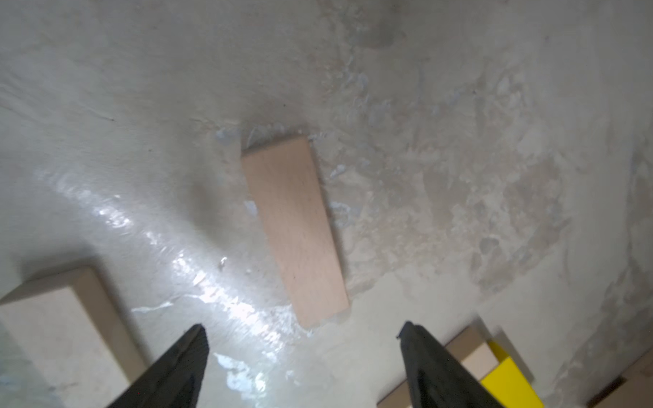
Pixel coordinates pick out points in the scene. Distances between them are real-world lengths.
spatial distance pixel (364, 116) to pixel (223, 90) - 2.6 inches.
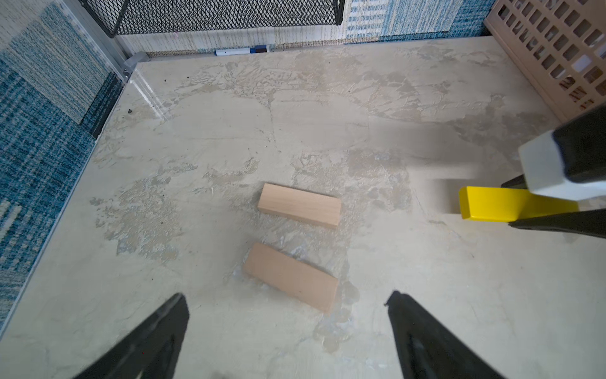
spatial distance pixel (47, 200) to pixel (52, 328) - 7.4 inches.
